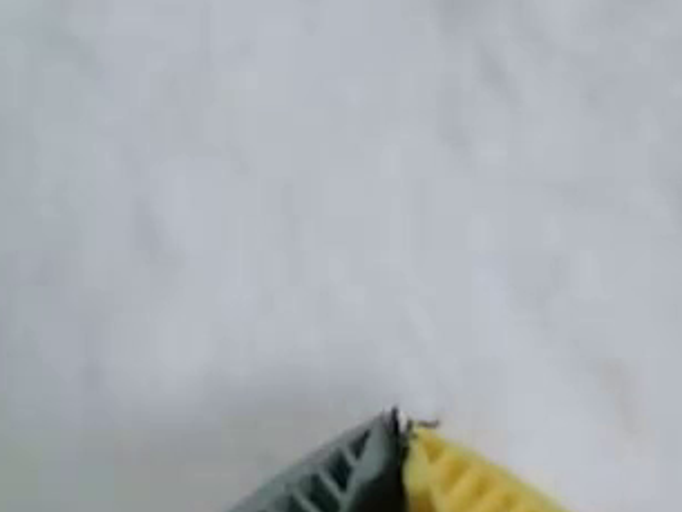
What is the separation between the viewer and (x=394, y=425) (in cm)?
13.3

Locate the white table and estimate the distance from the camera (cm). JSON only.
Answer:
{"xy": [649, 86], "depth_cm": 13.9}

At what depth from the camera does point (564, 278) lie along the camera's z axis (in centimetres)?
13.7

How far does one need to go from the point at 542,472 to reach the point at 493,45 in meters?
0.061

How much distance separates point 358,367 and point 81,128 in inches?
2.19

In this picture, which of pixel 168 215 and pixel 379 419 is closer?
pixel 379 419

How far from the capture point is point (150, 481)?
0.146m

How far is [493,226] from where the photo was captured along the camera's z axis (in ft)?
0.462

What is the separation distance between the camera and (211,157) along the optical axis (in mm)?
153

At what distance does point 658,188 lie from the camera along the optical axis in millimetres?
136

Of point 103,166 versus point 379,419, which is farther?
point 103,166

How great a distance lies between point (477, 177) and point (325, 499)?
53 mm

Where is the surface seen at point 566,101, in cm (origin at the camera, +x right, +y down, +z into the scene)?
(3.2, -2.2, 14.1)

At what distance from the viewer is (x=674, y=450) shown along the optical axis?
0.427ft

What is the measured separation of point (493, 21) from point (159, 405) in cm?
7.3

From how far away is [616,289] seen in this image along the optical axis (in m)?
0.135

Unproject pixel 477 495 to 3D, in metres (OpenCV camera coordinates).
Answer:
(0.015, 0.027, 0.110)
